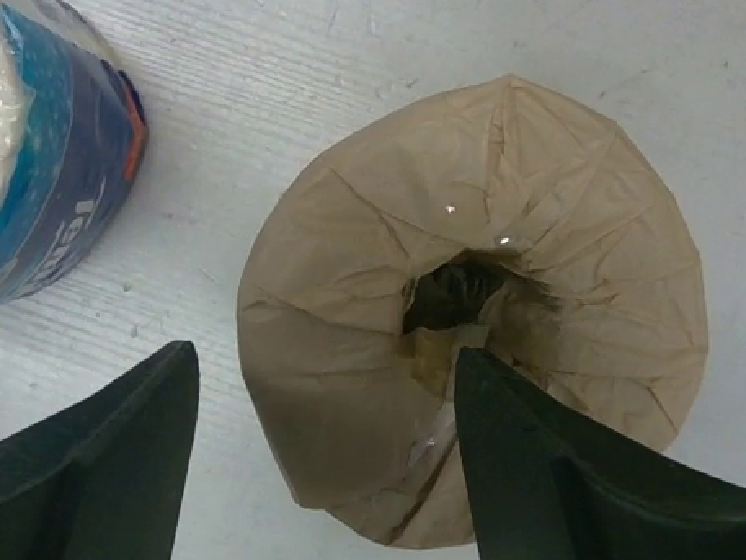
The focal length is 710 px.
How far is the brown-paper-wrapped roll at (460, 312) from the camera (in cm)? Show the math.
Real span ≈ 10.0 cm
Endpoints: (258, 411), (677, 208)
Span in the image = sqrt((677 - 258)^2 + (411 - 208)^2) = 466 px
Distance = focal length * real span / span in the image = 710 * 10.0 / 466 = 15.2 cm
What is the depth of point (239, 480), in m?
0.272
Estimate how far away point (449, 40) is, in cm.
25.4
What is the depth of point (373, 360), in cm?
15.3
